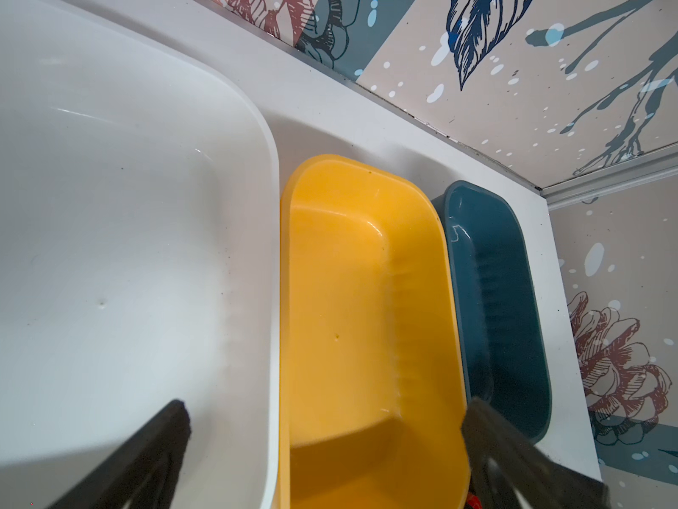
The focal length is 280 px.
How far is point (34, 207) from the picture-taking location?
14.7 centimetres

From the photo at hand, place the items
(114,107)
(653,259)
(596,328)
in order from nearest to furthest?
1. (114,107)
2. (653,259)
3. (596,328)

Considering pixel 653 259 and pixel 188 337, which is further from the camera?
pixel 653 259

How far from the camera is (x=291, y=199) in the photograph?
17.3cm

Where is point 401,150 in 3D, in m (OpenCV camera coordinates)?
(0.078, -0.123, 0.364)

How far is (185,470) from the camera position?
16.6 cm

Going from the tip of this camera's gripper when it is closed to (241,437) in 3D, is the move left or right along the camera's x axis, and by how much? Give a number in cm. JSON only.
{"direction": "left", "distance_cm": 5.0}

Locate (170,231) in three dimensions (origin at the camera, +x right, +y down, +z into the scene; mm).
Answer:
(-113, -14, 185)

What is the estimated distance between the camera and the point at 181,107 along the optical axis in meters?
0.175

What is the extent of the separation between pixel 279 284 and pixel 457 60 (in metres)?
0.361

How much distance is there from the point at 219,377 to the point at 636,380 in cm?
73.1

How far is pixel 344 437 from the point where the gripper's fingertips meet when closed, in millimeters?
168

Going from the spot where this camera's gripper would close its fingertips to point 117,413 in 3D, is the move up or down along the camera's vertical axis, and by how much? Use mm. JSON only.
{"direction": "down", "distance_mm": 33}

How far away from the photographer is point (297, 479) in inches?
8.16

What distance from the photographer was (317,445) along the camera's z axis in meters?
0.221

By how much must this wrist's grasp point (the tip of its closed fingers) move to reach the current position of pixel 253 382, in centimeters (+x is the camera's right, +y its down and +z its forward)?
(-4.2, 1.8, 6.4)

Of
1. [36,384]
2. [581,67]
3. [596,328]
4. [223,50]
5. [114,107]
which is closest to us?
[36,384]

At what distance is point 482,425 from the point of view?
8.8cm

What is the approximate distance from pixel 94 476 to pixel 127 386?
0.390 feet

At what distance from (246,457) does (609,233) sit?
76.0cm

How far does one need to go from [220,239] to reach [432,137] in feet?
1.121

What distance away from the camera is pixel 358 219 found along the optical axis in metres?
0.283

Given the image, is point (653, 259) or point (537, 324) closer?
point (537, 324)

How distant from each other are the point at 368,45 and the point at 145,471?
0.386m

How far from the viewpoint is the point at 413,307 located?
27.7 cm

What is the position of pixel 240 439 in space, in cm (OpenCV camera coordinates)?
(-5.6, 9.7, 16.1)

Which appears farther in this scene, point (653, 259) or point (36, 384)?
point (653, 259)
